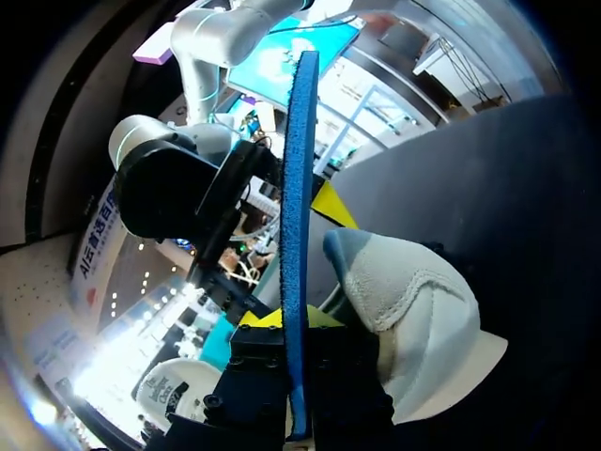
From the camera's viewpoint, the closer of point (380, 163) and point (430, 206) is point (430, 206).
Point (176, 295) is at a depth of 494.4 centimeters.
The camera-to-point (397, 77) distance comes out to 117.4 centimeters.
